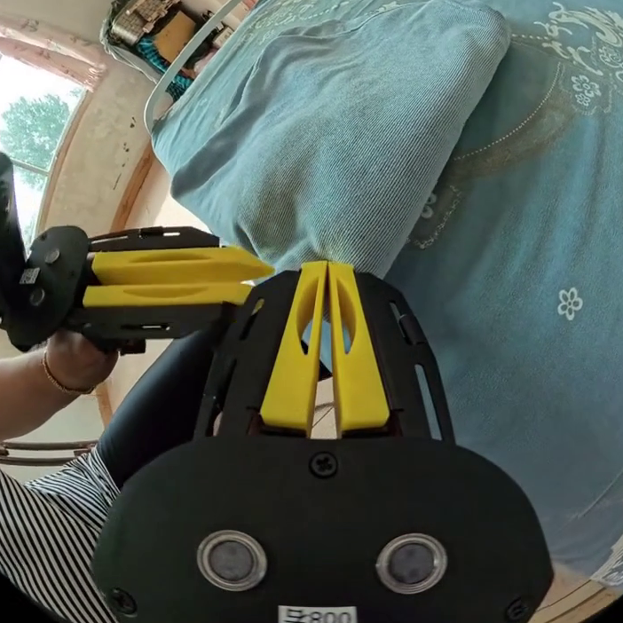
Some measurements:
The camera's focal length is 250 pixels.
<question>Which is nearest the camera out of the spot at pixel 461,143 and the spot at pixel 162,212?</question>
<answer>The spot at pixel 461,143.</answer>
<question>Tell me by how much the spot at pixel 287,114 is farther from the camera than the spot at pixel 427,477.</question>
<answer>209 millimetres.</answer>
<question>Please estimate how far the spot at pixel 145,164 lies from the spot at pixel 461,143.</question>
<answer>3662 millimetres.</answer>
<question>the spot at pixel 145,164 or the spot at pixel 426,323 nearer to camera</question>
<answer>The spot at pixel 426,323.</answer>
